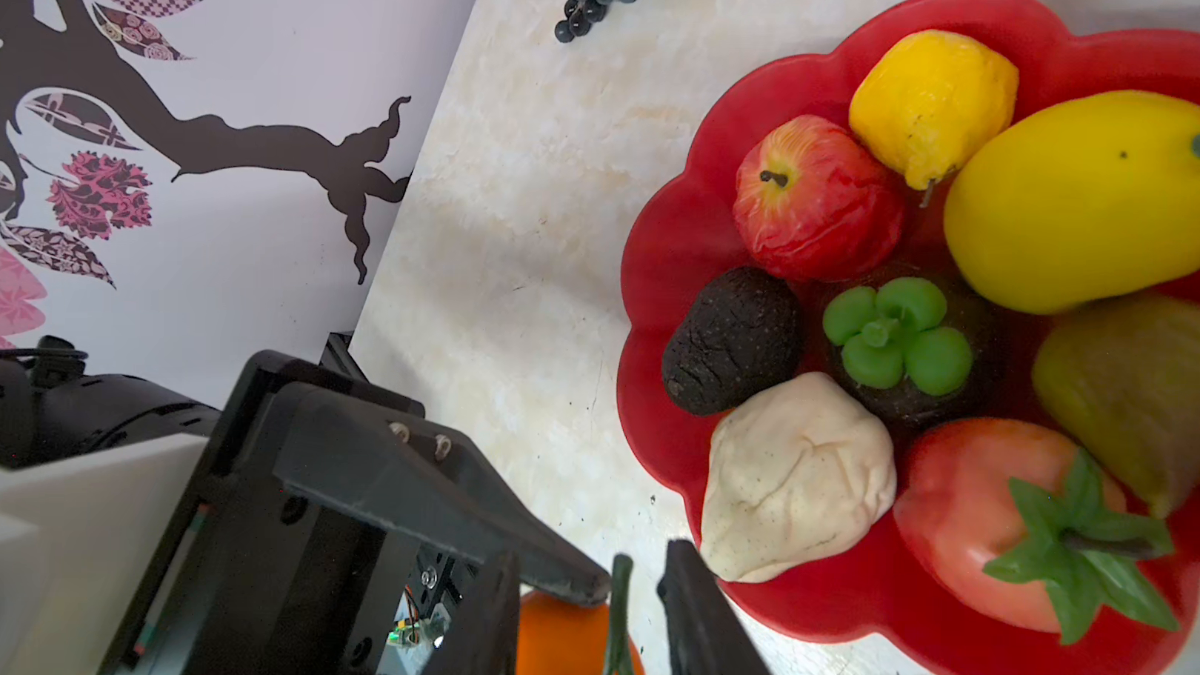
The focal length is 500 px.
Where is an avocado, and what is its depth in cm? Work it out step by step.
Location: (734, 338)
Edges: (662, 375), (799, 304)
Size in the image = sqrt((799 - 662)^2 + (375 - 304)^2) = 154 px
Actual size: about 7.2 cm
Depth = focal length * actual size / size in the image = 500 * 7.2 / 154 = 23.4 cm
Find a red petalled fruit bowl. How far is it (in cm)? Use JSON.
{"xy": [1052, 664], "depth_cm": 15.1}
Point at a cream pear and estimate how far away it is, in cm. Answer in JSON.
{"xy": [798, 478], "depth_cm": 19.1}
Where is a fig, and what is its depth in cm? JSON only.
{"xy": [1158, 401], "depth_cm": 13.4}
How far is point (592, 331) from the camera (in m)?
0.374
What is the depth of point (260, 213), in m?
0.608
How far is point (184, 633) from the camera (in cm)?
10.9
